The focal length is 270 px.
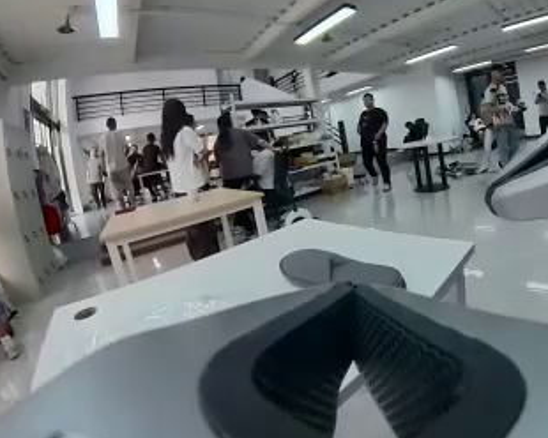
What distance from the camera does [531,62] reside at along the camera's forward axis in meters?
3.343

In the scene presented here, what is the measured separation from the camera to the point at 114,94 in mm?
4903

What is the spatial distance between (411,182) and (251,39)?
3825 mm

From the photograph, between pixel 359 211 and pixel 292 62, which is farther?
pixel 292 62

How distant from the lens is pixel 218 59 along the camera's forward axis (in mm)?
4277

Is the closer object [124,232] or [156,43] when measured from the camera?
[124,232]

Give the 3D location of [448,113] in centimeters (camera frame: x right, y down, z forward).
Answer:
(364.8, -214.6, 452.5)

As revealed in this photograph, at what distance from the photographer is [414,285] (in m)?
0.434

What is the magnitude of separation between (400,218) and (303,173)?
238.9cm

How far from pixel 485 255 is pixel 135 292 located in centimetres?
222.7

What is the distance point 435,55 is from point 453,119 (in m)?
1.492

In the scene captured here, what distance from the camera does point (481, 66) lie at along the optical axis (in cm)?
392.9

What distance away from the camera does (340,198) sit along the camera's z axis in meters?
4.454

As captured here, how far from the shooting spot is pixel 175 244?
3975mm

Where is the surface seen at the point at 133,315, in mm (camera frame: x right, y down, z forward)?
(-306, 214, 583)

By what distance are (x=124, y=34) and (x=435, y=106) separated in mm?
5625

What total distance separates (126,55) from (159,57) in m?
0.554

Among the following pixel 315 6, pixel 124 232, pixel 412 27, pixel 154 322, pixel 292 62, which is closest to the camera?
pixel 154 322

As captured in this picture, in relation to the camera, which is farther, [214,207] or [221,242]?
[221,242]

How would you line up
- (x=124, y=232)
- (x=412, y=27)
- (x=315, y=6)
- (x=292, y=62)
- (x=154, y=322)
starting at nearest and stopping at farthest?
1. (x=154, y=322)
2. (x=124, y=232)
3. (x=315, y=6)
4. (x=412, y=27)
5. (x=292, y=62)

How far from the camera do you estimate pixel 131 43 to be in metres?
3.030

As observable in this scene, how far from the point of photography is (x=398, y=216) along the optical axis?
3030 millimetres

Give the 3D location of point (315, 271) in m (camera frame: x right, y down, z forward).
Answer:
(0.077, 0.103, 0.524)
